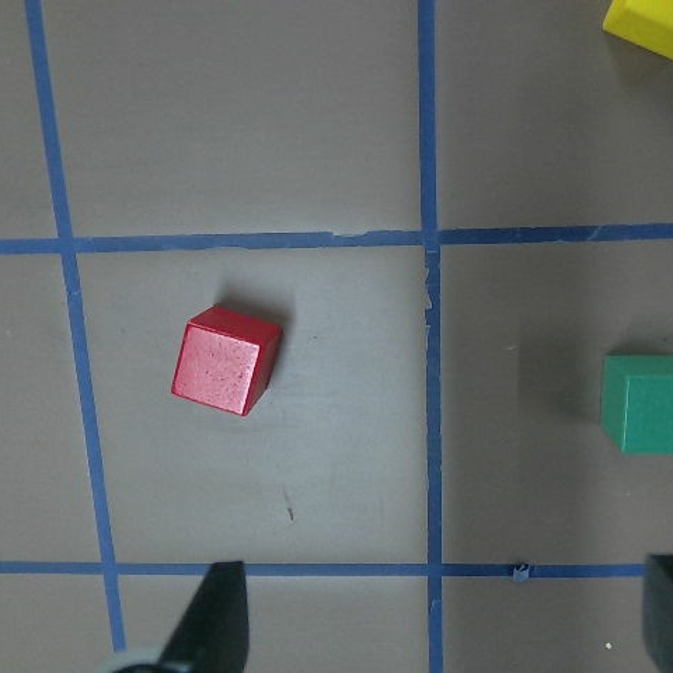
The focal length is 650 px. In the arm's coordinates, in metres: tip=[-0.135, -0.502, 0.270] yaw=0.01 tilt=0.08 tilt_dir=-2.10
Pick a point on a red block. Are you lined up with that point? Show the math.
Red block: at (227, 351)
Going straight down, the gripper lands at: (427, 349)
Offset right in the image ≈ -0.120 m
Offset up in the image ≈ 0.011 m
Image right, in the arm's axes = (cos(yaw), sin(yaw)) = (cos(0.01), sin(0.01)) = (1.000, 0.010)
Image up, in the arm's axes = (-sin(yaw), cos(yaw)) = (-0.010, 1.000)
Move = offset right · image right + offset up · image up = -0.120 · (1.000, 0.010) + 0.011 · (-0.010, 1.000) = (-0.120, 0.010) m
Target = tip + move = (-0.135, -0.502) + (-0.120, 0.010) = (-0.255, -0.492) m
Distance to move = √((-0.120)² + 0.010²) = 0.120 m
Lined up (within 0.02 m)? 0.120 ≥ 0.02, so no
